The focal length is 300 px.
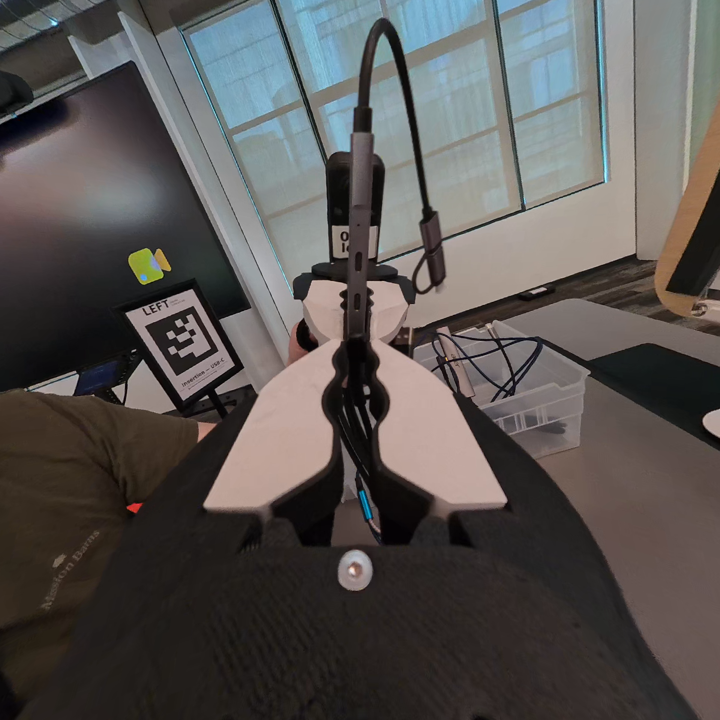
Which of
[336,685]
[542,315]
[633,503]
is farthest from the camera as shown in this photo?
[542,315]

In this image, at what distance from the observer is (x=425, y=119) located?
8.173ft

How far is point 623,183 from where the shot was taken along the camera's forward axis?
2.616m

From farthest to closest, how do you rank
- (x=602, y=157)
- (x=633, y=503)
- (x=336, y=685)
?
(x=602, y=157)
(x=633, y=503)
(x=336, y=685)

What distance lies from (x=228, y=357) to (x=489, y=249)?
8.644 feet

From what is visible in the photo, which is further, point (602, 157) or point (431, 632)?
point (602, 157)

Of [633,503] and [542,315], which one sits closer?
[633,503]

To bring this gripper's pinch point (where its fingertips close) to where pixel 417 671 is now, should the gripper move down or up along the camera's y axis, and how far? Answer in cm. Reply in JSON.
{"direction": "down", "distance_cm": 4.9}

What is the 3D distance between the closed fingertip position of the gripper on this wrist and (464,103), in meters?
3.229

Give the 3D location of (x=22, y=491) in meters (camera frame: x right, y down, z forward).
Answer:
(-0.322, 0.126, 0.289)

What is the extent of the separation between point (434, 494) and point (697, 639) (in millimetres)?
279

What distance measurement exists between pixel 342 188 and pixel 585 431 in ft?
1.260

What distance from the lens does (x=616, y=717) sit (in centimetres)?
3.7

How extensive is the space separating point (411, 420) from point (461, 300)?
3066mm

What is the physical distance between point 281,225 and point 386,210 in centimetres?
95.8

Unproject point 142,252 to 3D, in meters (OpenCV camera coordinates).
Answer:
(-0.952, -0.472, 1.321)

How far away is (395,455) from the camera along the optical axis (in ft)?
0.245

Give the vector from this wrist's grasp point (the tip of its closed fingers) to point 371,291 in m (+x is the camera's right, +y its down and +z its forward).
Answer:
(0.009, -0.039, 0.059)

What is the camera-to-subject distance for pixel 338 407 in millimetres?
108

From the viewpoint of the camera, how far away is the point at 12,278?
1.332 meters

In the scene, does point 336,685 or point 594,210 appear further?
point 594,210

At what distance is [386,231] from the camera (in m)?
2.785

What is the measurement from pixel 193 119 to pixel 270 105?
0.611 meters

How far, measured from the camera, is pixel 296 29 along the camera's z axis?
225.8 centimetres

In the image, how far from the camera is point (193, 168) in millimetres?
2154

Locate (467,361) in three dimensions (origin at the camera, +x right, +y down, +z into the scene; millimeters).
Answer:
(183, 2, 515)

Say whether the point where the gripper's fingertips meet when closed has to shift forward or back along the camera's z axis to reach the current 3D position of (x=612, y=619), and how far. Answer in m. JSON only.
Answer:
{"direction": "back", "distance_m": 0.097}
